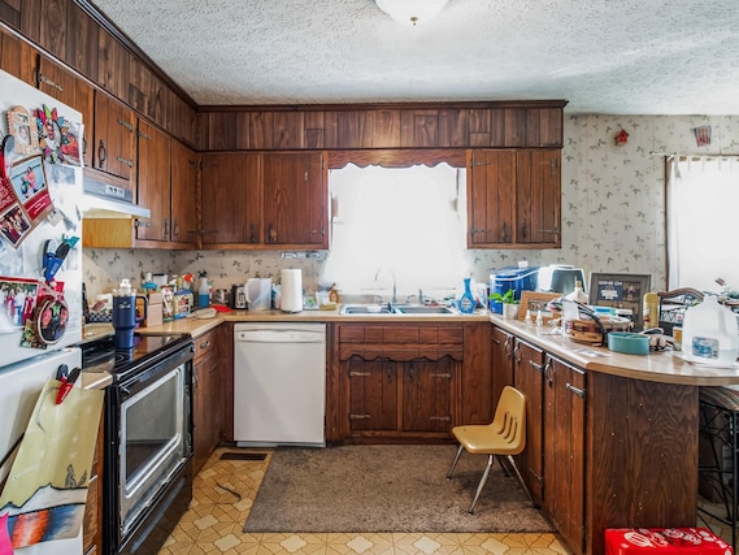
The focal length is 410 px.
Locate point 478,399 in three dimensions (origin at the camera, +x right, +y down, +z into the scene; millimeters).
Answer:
(757, 848, 2881)

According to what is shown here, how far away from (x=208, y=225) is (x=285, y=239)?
0.62 m

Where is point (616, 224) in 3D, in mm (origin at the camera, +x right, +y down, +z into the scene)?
(2101, -453, 3540)

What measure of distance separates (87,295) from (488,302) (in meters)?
2.61

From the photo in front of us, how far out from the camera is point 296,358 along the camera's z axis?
283 cm

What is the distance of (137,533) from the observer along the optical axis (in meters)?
1.63

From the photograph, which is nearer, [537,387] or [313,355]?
[537,387]

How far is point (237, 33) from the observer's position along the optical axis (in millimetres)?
2198

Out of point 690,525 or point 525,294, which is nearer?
point 690,525

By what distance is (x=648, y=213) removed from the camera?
11.6 ft

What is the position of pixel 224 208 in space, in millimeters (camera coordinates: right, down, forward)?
(-1142, -539, 3242)

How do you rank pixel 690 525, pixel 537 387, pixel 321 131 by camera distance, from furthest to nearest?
pixel 321 131 > pixel 537 387 > pixel 690 525

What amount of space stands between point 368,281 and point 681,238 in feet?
8.69

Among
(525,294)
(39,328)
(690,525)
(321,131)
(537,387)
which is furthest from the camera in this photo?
(321,131)

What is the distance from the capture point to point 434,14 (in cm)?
195

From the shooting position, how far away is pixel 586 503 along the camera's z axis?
168 cm

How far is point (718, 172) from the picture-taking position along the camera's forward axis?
11.5 feet

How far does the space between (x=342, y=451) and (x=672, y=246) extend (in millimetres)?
3157

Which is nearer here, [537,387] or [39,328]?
[39,328]

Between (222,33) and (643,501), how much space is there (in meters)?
2.90

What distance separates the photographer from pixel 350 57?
2462mm

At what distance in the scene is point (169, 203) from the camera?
282cm

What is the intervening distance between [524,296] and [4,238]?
249 centimetres
